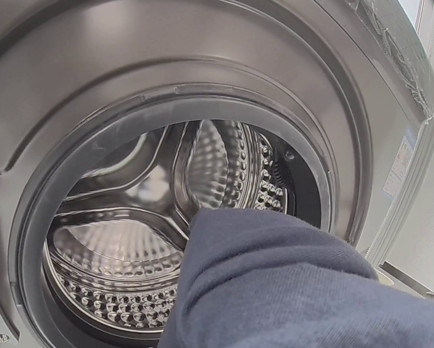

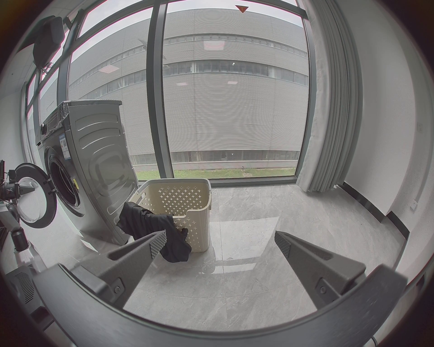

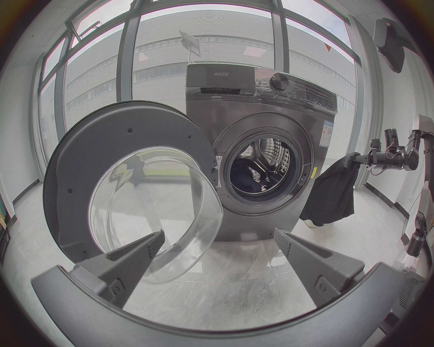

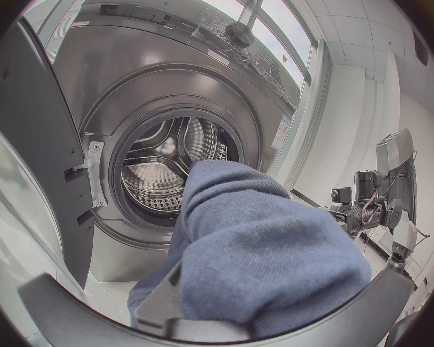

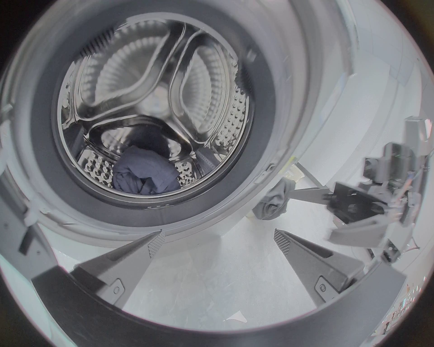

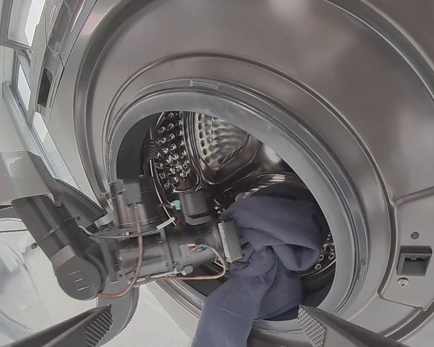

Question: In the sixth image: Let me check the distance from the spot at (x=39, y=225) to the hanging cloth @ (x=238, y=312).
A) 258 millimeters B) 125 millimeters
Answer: A

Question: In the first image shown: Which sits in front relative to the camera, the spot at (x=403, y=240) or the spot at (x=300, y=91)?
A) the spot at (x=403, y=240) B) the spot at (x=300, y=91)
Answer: B

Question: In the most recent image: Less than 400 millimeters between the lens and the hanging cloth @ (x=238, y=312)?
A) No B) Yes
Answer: B

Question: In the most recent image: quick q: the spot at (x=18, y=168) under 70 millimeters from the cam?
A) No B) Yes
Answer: A

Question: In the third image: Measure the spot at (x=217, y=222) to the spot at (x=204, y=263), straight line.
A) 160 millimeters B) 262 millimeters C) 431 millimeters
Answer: C

